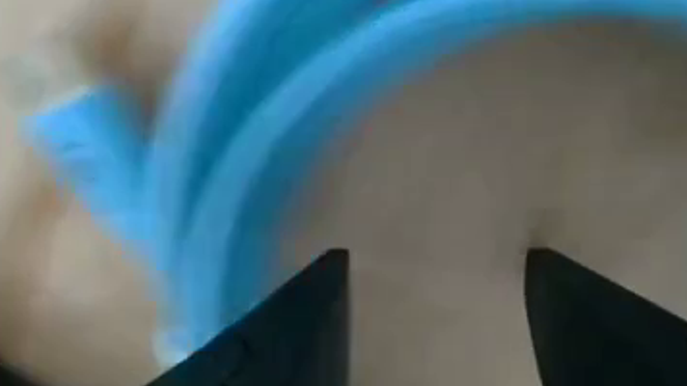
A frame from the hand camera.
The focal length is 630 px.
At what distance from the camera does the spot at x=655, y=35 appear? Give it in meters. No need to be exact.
0.09 m

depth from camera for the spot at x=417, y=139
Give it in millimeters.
105 mm

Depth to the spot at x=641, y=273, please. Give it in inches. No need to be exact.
4 in

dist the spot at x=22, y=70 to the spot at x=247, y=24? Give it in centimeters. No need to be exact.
6 cm

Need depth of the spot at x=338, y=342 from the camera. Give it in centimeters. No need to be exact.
9 cm

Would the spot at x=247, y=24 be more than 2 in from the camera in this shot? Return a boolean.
true

